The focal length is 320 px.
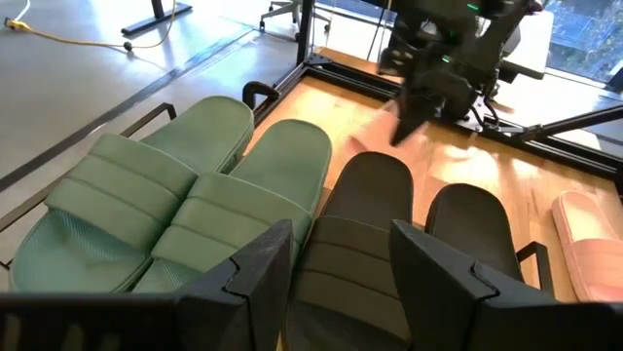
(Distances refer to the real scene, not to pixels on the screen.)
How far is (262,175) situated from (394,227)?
18.5 cm

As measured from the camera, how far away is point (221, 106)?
0.323m

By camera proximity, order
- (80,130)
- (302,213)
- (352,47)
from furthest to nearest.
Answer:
(352,47), (80,130), (302,213)

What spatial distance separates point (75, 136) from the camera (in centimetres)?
163.2

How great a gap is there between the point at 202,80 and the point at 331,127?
177.9cm

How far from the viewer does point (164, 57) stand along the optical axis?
2275mm

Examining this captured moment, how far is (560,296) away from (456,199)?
299mm

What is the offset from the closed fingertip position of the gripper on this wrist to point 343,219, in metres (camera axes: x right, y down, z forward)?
(0.010, 0.010, 0.113)

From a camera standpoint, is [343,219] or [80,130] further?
[80,130]

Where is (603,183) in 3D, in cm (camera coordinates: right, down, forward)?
(58.7, 0.9, 63.4)

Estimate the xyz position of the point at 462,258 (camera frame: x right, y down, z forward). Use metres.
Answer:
(0.036, 0.019, 0.076)

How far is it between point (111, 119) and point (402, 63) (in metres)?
1.842

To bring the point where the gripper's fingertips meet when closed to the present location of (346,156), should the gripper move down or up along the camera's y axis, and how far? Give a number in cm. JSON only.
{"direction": "up", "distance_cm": 6.2}

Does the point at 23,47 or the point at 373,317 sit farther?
the point at 23,47

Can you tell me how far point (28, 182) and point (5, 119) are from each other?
532 millimetres

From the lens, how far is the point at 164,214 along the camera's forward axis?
212mm

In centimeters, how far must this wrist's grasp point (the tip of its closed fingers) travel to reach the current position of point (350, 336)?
12.1

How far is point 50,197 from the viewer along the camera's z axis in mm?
207

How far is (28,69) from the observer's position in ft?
6.416

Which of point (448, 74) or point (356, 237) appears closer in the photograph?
point (356, 237)

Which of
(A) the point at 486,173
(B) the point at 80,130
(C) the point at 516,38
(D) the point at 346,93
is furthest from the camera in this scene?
(B) the point at 80,130

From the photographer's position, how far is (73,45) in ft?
7.268

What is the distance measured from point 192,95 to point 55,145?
0.777 meters

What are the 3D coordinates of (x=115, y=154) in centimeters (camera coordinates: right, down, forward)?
(-14.1, -1.7, 22.2)

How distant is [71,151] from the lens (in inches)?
61.67

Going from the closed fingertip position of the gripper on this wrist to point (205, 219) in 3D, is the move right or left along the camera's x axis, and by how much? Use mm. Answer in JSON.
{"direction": "left", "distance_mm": 81}

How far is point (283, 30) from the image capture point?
9.256 feet
